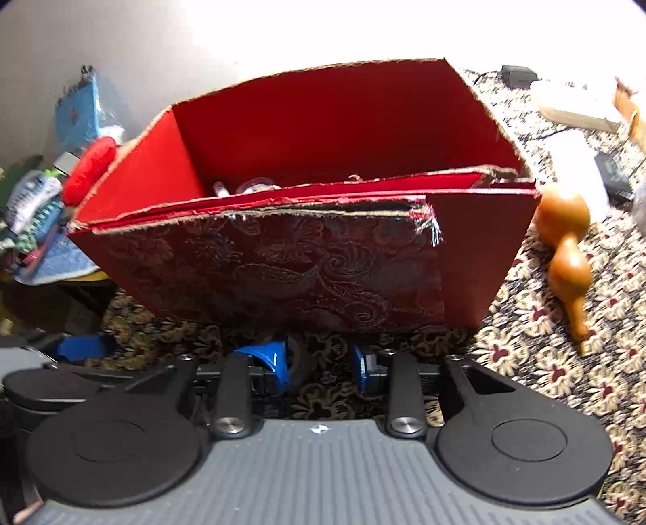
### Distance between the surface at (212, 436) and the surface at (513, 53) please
72.5 cm

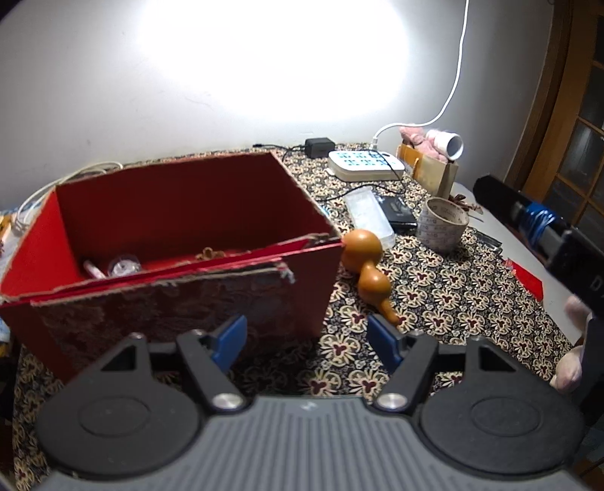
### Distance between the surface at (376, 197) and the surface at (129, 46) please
63.0 cm

